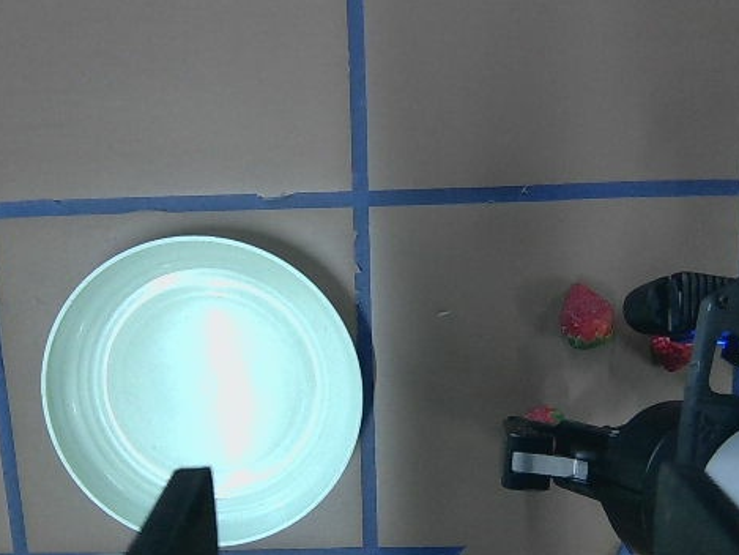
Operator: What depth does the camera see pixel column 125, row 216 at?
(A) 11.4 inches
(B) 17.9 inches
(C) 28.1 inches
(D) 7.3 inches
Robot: (B) 17.9 inches
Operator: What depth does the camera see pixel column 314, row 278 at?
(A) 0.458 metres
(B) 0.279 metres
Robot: (A) 0.458 metres
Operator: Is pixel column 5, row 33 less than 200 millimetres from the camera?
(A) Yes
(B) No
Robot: (B) No
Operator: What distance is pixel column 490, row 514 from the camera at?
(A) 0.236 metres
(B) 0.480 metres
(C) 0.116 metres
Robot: (B) 0.480 metres
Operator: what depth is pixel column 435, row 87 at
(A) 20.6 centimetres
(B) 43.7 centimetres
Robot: (B) 43.7 centimetres
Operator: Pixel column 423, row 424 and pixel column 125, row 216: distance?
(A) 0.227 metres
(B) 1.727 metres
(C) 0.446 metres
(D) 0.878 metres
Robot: (A) 0.227 metres
